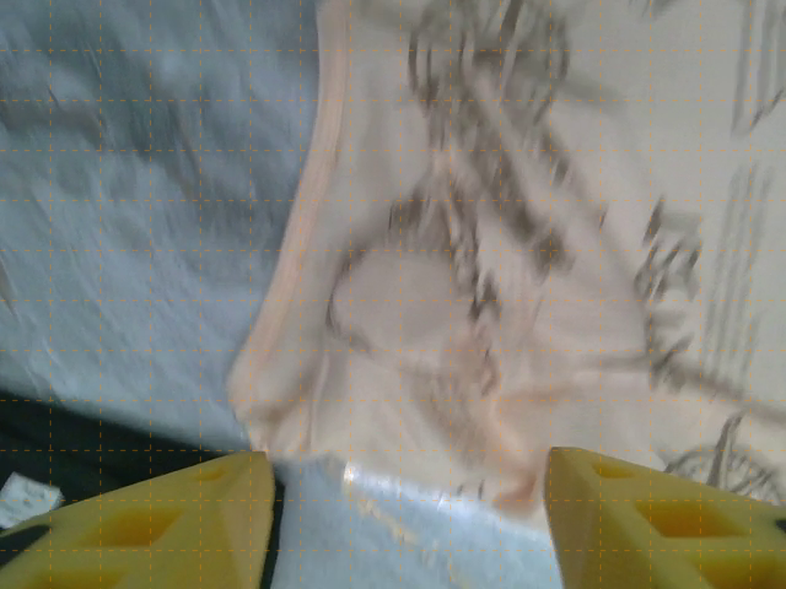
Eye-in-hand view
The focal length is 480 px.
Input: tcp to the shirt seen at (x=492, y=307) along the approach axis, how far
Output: Roughly 140 mm
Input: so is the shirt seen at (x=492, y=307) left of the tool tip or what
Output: No
